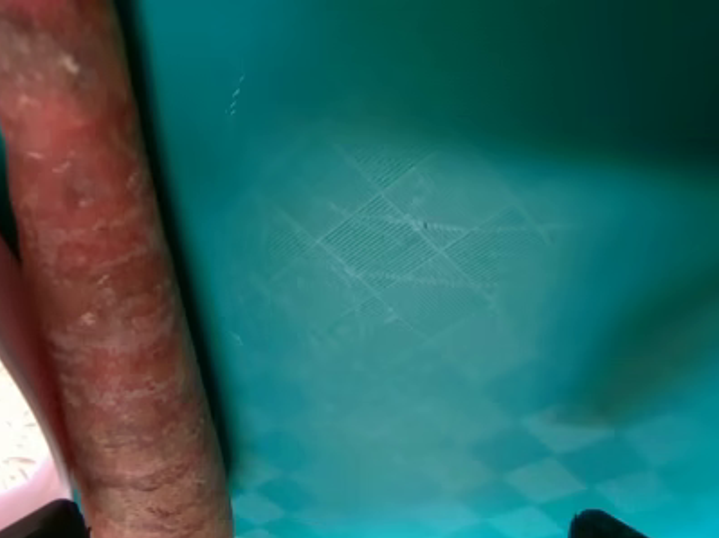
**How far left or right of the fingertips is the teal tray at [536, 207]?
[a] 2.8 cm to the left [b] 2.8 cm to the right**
b

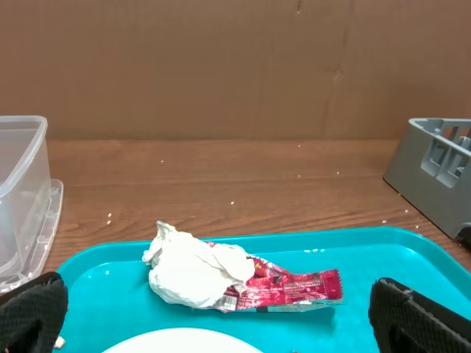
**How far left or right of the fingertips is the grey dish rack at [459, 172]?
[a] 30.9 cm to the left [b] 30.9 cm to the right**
b

